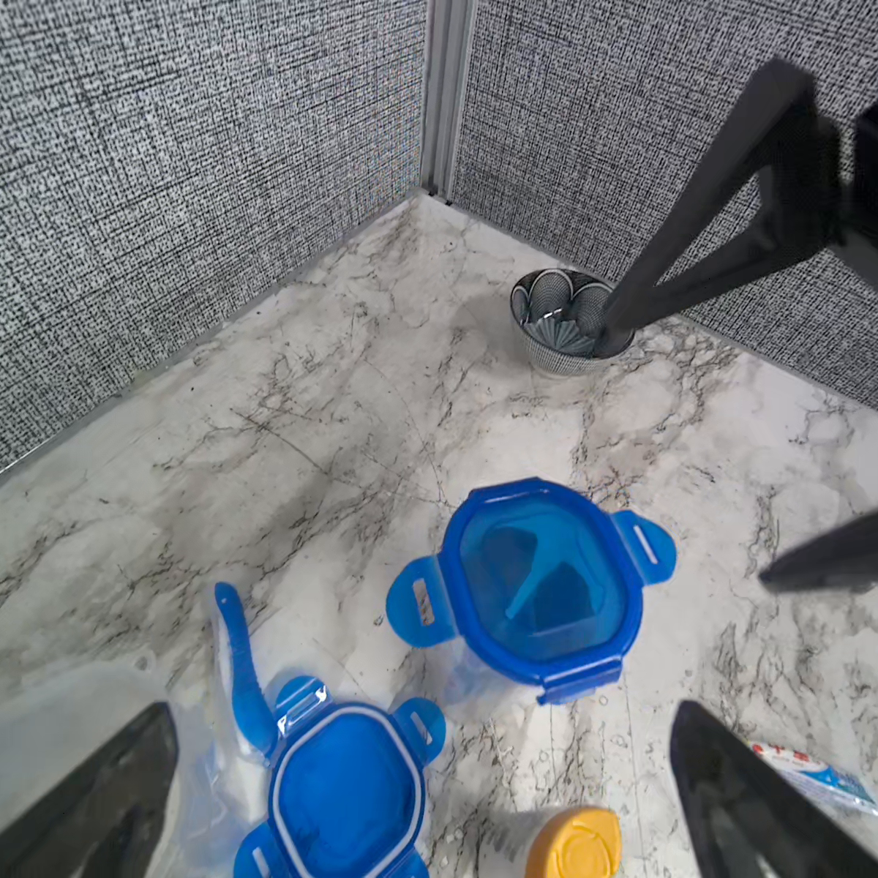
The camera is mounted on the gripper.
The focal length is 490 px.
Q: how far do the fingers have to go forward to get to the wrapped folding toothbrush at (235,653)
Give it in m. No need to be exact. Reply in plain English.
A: The fingertips would draw level with the wrapped folding toothbrush at (235,653) after a forward move of 0.15 m.
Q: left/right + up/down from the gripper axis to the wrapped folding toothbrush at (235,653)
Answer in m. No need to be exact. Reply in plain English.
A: In the gripper's frame, pointing the fingers straight at the wrapped folding toothbrush at (235,653) calls for a shift of 0.11 m to the left and 0.15 m down.
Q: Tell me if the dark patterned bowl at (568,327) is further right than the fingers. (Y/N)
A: Y.
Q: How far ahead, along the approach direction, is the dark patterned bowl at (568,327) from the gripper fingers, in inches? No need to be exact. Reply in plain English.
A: To be level with the dark patterned bowl at (568,327), the gripper must still advance 16 in.
